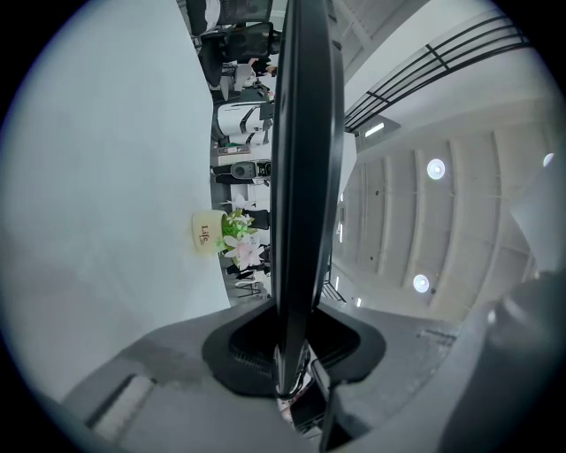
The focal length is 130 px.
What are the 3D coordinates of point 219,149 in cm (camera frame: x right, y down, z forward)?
(-131.3, -158.2, 223.7)

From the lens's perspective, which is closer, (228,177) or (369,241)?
(228,177)

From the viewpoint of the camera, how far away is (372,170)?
488.3cm

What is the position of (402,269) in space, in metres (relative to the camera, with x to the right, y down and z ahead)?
(4.348, 1.503, 3.951)

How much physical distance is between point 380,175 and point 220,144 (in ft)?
18.605

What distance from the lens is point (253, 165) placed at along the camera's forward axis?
6.693 feet

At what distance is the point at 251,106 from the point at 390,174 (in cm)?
521.2

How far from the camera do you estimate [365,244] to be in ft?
18.517

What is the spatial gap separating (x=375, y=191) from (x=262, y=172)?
5099mm

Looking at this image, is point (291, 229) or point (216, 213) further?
point (216, 213)

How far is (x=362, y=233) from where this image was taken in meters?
5.823

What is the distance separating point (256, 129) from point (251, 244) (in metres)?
2.399

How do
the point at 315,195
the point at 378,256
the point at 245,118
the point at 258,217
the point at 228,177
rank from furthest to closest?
the point at 378,256 → the point at 258,217 → the point at 228,177 → the point at 245,118 → the point at 315,195

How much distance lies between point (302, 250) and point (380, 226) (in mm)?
6173

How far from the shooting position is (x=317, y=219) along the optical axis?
66 millimetres

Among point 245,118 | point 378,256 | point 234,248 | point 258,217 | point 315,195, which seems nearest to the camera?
point 315,195

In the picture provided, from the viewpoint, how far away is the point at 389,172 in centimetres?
417.5

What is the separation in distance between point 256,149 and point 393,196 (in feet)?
16.397

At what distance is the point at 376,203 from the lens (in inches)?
196.44

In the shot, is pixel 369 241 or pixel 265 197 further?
pixel 369 241

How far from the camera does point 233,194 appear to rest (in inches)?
116.87

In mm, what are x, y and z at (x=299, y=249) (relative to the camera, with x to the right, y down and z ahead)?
(7, 11, 68)

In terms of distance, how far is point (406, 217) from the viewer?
3.807 m
